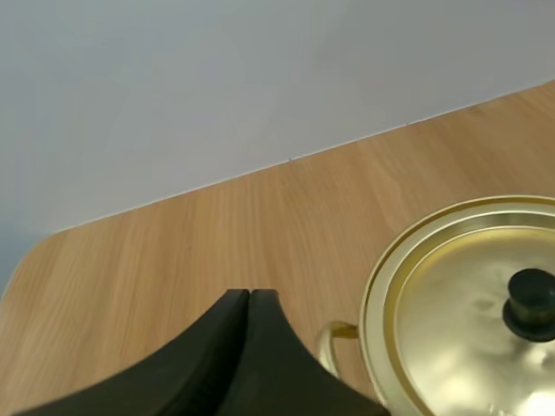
Tell me how much more distant the surface at (255, 201) is than the slick metal lid seen at (460, 357). I need it in inches. Roughly is fine. Answer: 9 inches
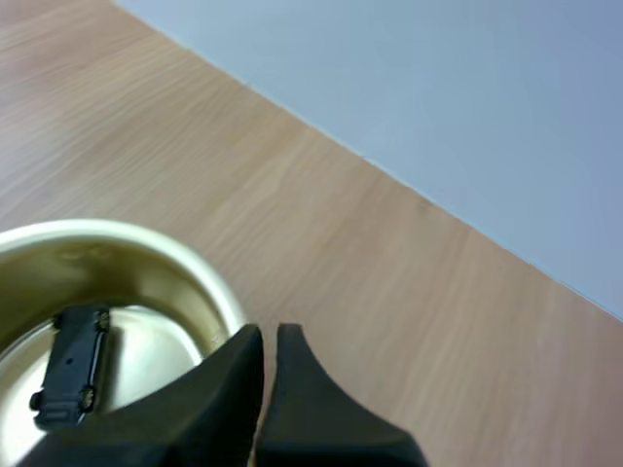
Tell me how much more distant the surface at (174, 117) is than the pot seen at (116, 252). I need it in inches. Roughly is fine. Answer: 6 inches
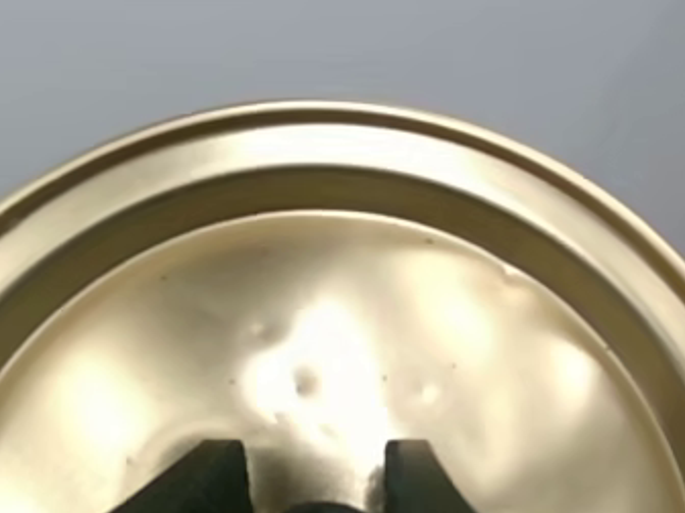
Tell me how much more distant the surface at (675, 25) is than the surface at (129, 64). I need it in inches. Roughly is fine. Answer: 4 inches
